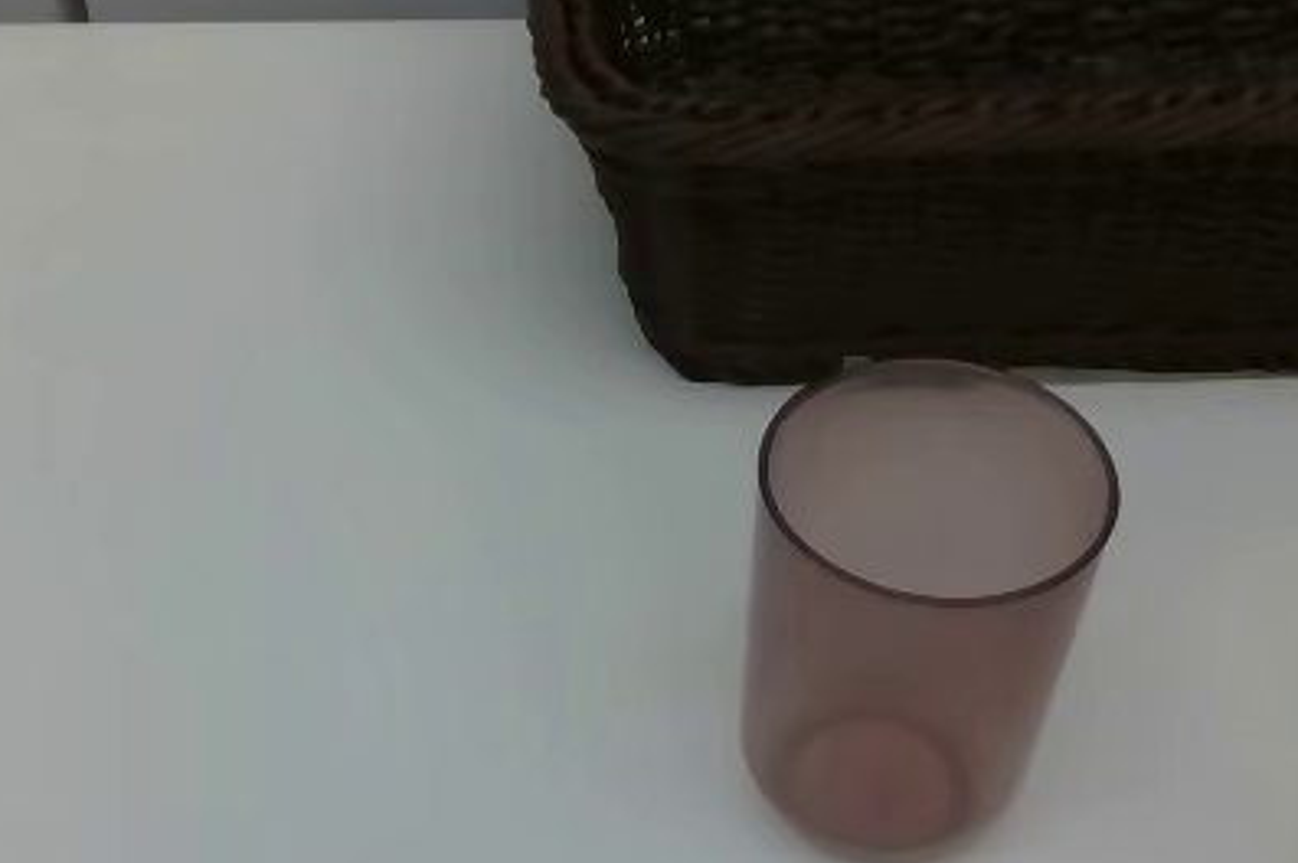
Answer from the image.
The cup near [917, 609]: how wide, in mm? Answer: Around 66mm
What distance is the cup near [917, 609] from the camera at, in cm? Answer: Around 36.4cm
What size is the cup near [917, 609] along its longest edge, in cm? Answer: Around 10.6cm
